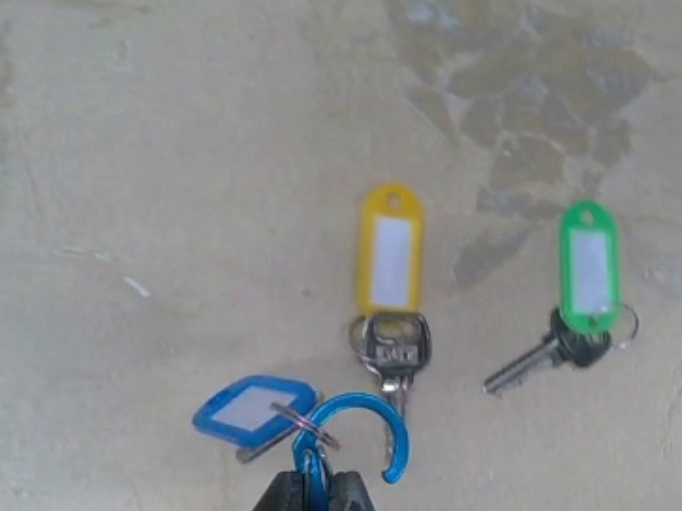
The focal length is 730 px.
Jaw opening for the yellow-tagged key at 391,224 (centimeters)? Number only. 2.2
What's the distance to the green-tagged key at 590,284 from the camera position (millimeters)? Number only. 266
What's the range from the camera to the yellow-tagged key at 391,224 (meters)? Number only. 0.247
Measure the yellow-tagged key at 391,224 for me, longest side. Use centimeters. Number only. 4.2
